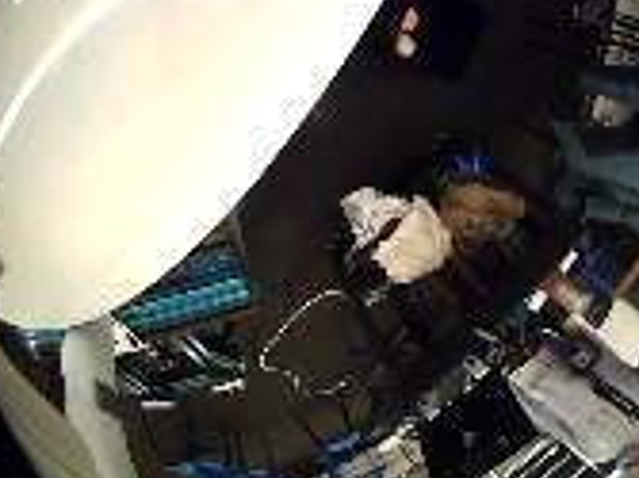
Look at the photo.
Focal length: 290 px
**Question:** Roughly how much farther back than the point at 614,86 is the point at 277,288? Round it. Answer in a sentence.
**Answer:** With the point at 614,86 set to zero depth, the point at 277,288 sits at 98 centimetres.

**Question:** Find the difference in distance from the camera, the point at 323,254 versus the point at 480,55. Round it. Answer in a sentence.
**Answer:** The offset in depth of the point at 323,254 relative to the point at 480,55 is 50 centimetres.

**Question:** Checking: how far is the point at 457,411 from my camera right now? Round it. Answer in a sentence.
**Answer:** The point at 457,411 is at a depth of 84 centimetres.

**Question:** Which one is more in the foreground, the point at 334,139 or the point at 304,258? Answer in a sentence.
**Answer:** In the comparison between the point at 334,139 and the point at 304,258, the closer to the camera is the point at 334,139.

